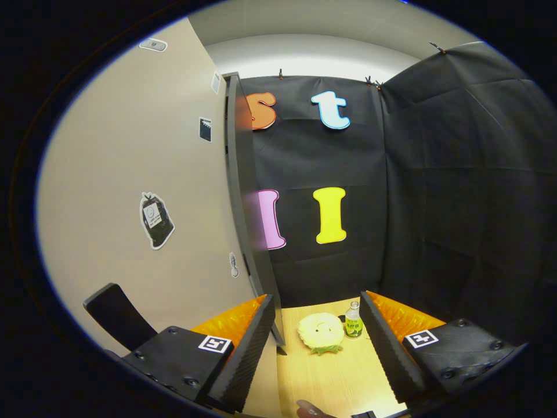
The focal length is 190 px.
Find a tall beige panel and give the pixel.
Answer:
[131,174]

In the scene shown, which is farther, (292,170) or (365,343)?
(292,170)

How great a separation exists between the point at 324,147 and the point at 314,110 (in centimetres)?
22.9

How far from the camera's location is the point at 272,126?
0.804 meters

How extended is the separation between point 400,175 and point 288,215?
1.909 ft

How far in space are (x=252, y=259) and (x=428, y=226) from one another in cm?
72.6

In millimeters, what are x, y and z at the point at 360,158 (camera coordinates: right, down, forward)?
(384, -286, 833)

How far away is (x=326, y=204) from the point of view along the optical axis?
85.6 cm

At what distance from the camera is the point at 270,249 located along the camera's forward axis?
863mm

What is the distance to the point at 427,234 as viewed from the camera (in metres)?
0.625

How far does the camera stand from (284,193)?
0.844 metres

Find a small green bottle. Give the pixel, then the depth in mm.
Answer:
(353, 320), 468 mm

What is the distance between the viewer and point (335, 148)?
825 millimetres

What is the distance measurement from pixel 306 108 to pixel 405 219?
0.783m

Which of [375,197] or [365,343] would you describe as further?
[375,197]

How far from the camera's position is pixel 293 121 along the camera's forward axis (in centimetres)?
80.4

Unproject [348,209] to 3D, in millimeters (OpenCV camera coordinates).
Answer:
(334, 0, 863)

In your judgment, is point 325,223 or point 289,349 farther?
point 325,223

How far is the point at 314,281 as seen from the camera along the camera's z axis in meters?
0.905

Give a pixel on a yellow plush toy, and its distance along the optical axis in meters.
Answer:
(321, 332), 0.483 meters
